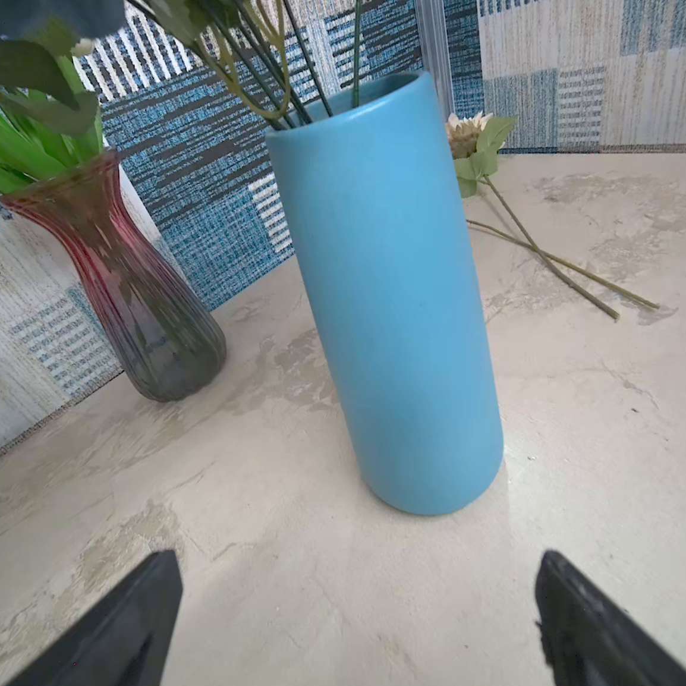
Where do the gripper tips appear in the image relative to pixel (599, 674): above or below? above
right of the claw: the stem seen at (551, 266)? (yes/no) yes
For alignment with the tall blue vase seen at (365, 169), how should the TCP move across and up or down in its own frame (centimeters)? 1 to the right, 8 up
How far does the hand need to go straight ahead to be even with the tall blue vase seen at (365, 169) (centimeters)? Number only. 9
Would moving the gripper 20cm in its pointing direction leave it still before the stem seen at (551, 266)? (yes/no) yes
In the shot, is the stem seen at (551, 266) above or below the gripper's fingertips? above
